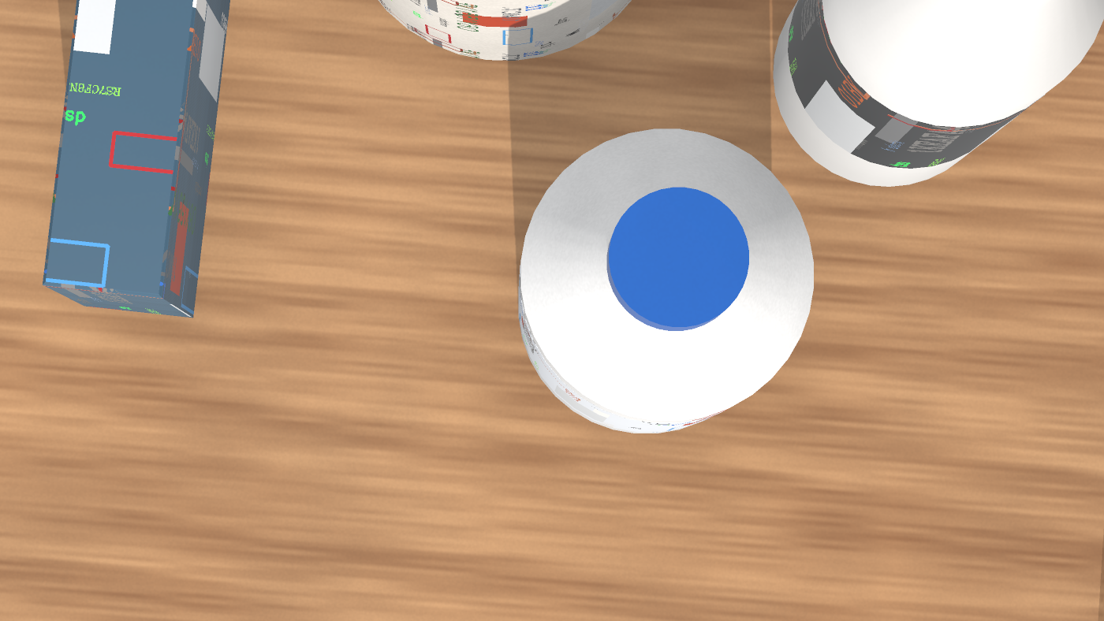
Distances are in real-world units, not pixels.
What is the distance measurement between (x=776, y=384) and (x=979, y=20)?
0.617 feet

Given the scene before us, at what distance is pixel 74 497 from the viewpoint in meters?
0.741

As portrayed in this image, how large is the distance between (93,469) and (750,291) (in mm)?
204

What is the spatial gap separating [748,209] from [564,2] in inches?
3.02

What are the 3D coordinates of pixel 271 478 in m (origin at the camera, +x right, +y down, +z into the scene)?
(-0.073, 0.044, 0.742)

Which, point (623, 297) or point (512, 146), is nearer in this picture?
point (623, 297)

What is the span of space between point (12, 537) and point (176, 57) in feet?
0.470

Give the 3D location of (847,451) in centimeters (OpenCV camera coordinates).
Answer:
(7.7, 3.7, 74.5)

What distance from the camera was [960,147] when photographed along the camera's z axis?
26.74 inches

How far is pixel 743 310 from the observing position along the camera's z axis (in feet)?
2.058

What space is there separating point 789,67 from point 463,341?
0.113m

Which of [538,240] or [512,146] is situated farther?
[512,146]

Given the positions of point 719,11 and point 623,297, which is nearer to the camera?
point 623,297

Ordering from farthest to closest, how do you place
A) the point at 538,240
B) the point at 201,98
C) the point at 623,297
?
the point at 201,98, the point at 538,240, the point at 623,297

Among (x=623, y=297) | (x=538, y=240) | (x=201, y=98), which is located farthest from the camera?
(x=201, y=98)

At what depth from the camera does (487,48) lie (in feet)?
2.383

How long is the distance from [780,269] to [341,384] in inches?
6.05

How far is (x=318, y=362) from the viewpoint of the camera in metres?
0.744

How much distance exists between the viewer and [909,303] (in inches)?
29.45

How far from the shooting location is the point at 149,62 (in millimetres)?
679

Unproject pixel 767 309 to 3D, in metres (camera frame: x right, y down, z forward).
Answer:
(0.048, 0.000, 0.634)

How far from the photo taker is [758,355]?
63.9cm

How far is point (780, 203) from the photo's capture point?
0.645 m
